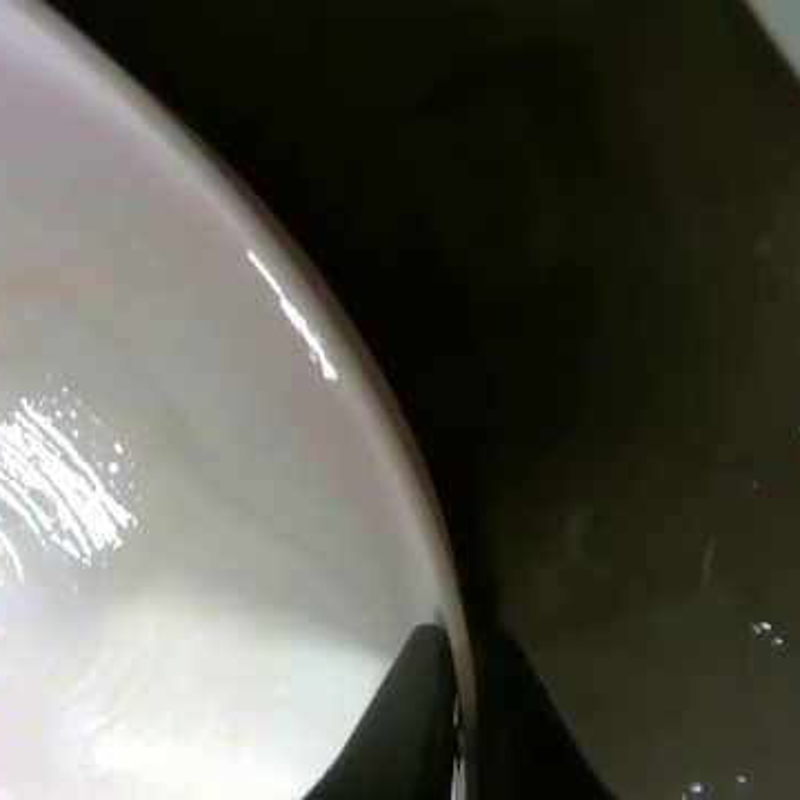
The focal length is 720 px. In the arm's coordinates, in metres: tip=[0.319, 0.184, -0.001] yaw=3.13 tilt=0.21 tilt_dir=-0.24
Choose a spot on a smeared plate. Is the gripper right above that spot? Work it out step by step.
Smeared plate: at (45, 487)
Spot straight below the gripper: (470, 630)
Error right in the image ≈ -0.063 m
Error up in the image ≈ 0.015 m
Image right, in the arm's axes = (cos(yaw), sin(yaw)) = (cos(3.13), sin(3.13)) = (-1.000, 0.012)
Image up, in the arm's axes = (-sin(yaw), cos(yaw)) = (-0.012, -1.000)
Move = error right × image right + error up × image up = -0.063 × (-1.000, 0.012) + 0.015 × (-0.012, -1.000) = (0.063, -0.016) m
Target = tip + move = (0.319, 0.184) + (0.063, -0.016) = (0.382, 0.168) m
Distance to move = √(0.063² + (-0.016)²) = 0.065 m
Lined up (within 0.02 m)? 0.065 ≥ 0.02, so no
